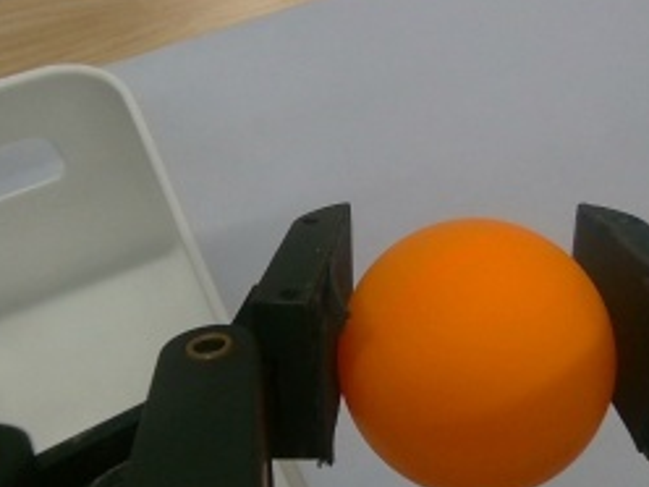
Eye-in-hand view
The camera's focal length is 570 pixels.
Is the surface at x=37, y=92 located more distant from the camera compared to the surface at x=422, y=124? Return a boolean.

False

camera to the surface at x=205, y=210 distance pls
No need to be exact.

28 centimeters

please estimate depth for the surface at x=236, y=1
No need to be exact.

37 centimeters

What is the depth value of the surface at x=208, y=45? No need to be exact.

32 centimeters

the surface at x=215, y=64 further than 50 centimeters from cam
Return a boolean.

False

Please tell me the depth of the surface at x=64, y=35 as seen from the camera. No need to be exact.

36 centimeters

